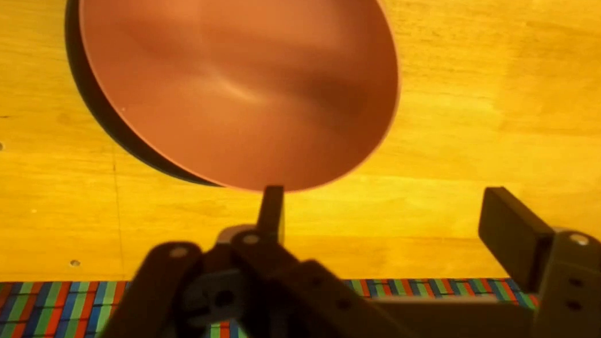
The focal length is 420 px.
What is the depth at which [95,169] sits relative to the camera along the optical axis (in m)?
0.332

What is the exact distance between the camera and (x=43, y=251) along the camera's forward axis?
0.373 meters

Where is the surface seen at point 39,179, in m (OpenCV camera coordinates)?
(-0.203, 0.008, 0.329)

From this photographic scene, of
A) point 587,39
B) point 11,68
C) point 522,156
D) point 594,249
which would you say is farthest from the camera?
point 522,156

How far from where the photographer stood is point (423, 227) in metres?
0.435

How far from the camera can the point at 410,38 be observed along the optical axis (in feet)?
1.015

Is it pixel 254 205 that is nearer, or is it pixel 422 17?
pixel 422 17

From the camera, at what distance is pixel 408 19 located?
30.0 centimetres

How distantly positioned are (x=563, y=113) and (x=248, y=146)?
285mm

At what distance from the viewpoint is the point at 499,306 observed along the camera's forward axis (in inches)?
3.74

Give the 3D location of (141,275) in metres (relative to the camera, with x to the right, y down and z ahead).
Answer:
(-0.038, 0.026, 0.103)

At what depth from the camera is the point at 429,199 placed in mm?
413

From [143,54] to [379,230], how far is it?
10.91 inches

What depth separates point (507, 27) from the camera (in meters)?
0.316

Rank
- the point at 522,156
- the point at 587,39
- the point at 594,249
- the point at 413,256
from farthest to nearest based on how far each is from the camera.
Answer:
the point at 413,256, the point at 522,156, the point at 587,39, the point at 594,249

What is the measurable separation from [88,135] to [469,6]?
29.5 cm

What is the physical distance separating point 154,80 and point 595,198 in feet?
1.503

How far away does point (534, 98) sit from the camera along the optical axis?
1.181ft

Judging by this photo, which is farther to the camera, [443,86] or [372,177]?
[372,177]

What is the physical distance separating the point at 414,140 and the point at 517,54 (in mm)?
105

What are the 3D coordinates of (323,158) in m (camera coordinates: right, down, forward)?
(0.016, -0.008, 0.293)

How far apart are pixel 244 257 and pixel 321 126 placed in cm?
20.0
